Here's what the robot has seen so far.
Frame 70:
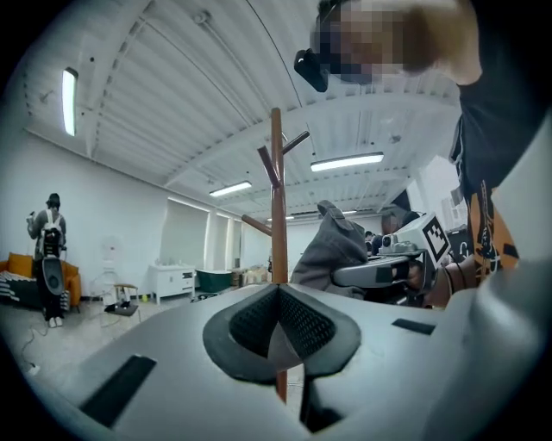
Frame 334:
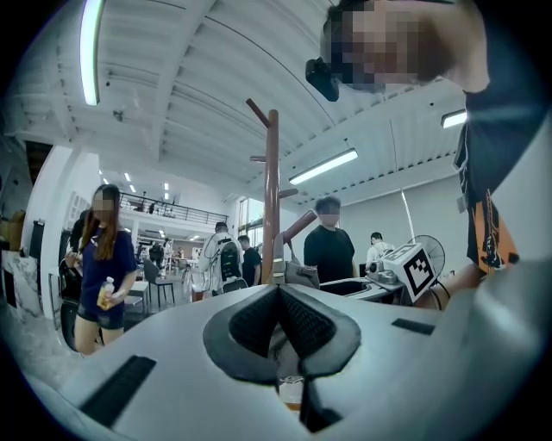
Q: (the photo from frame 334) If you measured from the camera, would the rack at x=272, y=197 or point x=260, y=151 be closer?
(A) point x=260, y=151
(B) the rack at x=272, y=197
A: (B) the rack at x=272, y=197
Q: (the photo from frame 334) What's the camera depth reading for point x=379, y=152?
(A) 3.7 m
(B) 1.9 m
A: (B) 1.9 m
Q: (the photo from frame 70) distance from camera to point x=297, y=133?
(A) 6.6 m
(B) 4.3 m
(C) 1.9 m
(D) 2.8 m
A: (C) 1.9 m
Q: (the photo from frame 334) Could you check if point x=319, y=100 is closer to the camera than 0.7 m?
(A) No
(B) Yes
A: (A) No
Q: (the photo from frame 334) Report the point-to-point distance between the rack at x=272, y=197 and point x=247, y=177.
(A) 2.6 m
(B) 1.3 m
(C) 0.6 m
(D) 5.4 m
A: (A) 2.6 m
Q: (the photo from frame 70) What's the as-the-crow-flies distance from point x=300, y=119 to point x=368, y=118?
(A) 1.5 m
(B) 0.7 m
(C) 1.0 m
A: (C) 1.0 m
